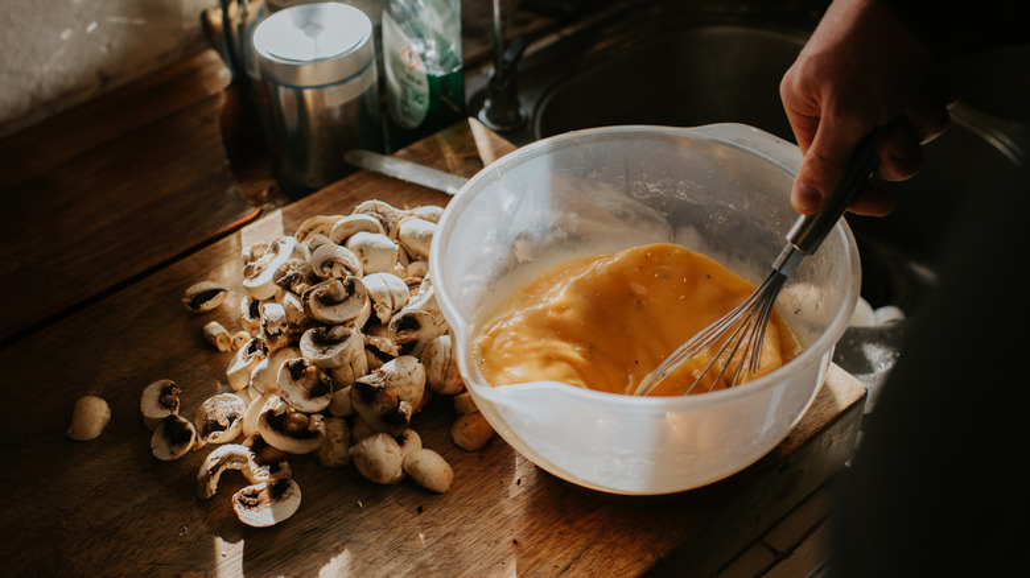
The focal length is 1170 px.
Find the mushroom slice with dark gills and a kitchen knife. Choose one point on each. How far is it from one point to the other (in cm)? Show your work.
Mushroom slice with dark gills: at (289, 426), depth ≈ 70.5 cm
Kitchen knife: at (406, 170), depth ≈ 90.6 cm
Difference across the image ≈ 18.1 cm
Depth difference = 90.6 - 70.5 = 20.1 cm
Straight-line distance = √(difference across the image² + depth difference²) = √(18.1² + 20.1²) = 27.0 cm
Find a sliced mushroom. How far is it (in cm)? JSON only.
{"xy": [267, 502], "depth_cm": 68.4}
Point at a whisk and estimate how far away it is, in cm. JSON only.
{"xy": [763, 298], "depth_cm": 66.8}
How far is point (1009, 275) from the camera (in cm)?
41.9
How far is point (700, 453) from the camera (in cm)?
62.6
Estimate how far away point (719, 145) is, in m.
0.749
